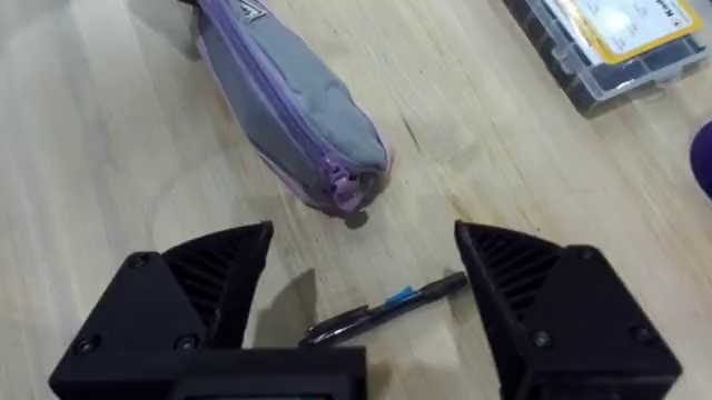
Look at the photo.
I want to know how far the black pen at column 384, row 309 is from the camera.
Estimated at 289mm.
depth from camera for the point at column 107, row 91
Maybe 353mm.
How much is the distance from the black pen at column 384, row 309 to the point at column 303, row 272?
Roughly 66mm in a straight line.
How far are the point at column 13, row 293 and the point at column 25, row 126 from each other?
The distance is about 141mm.
